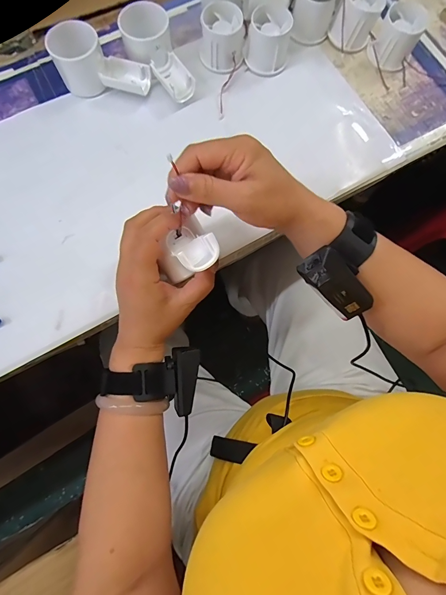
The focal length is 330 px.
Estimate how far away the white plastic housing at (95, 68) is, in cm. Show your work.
Opposite edges: (49, 29), (145, 95)
Physical size: about 14.2 cm
Size in the image = sqrt((145 - 49)^2 + (95 - 29)^2) = 116 px
Depth = focal length * physical size / size in the image = 330 * 14.2 / 116 = 40.4 cm
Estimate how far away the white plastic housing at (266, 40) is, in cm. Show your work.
Opposite edges: (274, 4), (261, 76)
Physical size: about 9.3 cm
Size in the image = sqrt((274 - 261)^2 + (76 - 4)^2) = 73 px
Depth = focal length * physical size / size in the image = 330 * 9.3 / 73 = 42.0 cm
